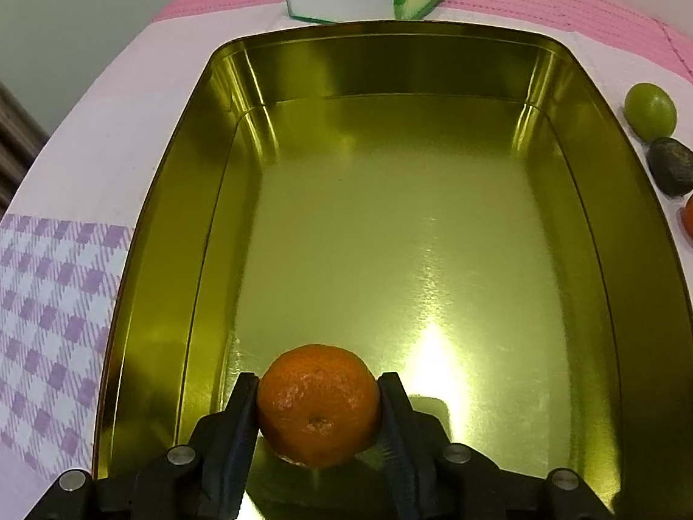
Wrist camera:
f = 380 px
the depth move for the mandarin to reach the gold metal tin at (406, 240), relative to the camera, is farther
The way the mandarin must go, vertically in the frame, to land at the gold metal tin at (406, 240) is up.
